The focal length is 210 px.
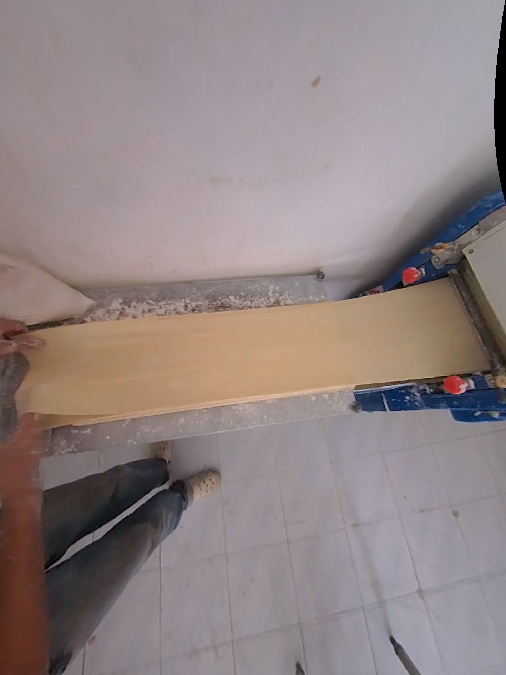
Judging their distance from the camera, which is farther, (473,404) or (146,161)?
(473,404)

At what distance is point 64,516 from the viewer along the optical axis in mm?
529

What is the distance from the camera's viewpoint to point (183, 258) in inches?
20.19

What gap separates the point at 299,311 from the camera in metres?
0.568

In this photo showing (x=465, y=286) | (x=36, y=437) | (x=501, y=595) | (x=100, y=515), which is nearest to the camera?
(x=36, y=437)

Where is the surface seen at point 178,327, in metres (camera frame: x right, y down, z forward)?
(-0.182, -0.025, 0.518)

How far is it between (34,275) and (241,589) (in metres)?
1.476

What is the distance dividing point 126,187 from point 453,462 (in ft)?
6.061

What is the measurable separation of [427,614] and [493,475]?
78.0cm

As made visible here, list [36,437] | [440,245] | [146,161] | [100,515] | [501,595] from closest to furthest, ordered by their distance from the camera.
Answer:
1. [146,161]
2. [36,437]
3. [440,245]
4. [100,515]
5. [501,595]

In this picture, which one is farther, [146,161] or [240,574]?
[240,574]

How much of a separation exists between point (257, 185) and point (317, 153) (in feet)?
0.349

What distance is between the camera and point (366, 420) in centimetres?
117.0

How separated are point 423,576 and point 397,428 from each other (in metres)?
0.675

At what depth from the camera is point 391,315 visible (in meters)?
0.534

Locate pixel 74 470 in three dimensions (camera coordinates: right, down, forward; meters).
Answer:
(-0.792, 0.588, 0.942)

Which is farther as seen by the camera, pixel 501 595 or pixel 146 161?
pixel 501 595

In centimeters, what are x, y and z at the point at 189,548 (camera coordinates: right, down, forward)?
(-31.9, 105.3, 106.6)

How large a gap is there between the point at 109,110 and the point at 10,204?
27.9 cm

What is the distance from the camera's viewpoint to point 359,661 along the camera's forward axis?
0.887m

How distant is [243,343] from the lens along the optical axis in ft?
1.752

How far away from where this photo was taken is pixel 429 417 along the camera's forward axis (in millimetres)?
1273

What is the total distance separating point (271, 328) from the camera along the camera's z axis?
0.552 m
